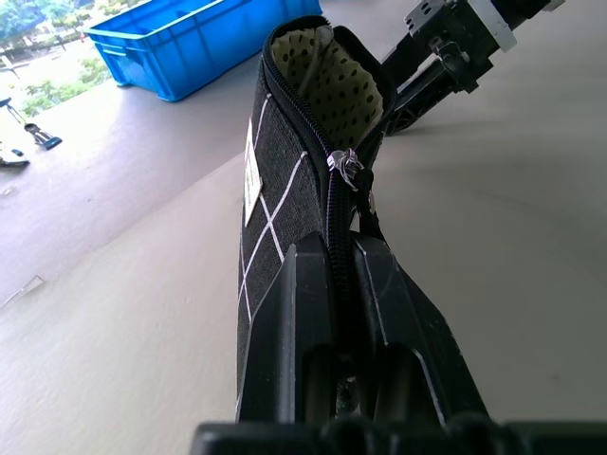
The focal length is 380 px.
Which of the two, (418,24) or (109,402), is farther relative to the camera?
(418,24)

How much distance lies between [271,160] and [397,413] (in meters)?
0.095

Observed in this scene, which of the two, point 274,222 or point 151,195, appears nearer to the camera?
point 274,222

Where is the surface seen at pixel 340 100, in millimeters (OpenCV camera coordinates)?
(15, -56, 159)

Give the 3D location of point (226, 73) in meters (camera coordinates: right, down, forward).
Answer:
(-0.106, -0.213, 0.500)

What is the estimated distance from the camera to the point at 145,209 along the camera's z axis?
310 mm

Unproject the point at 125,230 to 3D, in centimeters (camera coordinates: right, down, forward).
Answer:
(-14.2, 0.0, 29.4)

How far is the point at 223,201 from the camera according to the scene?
0.967 ft

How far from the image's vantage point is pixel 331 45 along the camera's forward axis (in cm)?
15.8

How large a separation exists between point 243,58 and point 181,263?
36.5cm

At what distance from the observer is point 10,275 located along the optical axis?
0.938 ft

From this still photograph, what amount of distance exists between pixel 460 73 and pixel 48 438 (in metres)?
0.312

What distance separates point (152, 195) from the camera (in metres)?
0.322

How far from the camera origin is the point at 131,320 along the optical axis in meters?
0.228

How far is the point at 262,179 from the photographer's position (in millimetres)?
143

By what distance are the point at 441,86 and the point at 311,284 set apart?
235 millimetres

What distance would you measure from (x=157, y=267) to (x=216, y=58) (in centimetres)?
33.8

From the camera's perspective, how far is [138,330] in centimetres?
22.2

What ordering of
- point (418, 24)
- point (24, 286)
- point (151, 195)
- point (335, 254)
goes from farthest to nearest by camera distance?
point (151, 195)
point (24, 286)
point (418, 24)
point (335, 254)

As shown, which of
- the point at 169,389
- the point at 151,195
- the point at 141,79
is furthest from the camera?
the point at 141,79

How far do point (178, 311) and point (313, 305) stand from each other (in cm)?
18.2

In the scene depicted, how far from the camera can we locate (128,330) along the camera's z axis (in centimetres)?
22.3

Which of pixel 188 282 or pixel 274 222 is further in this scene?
pixel 188 282
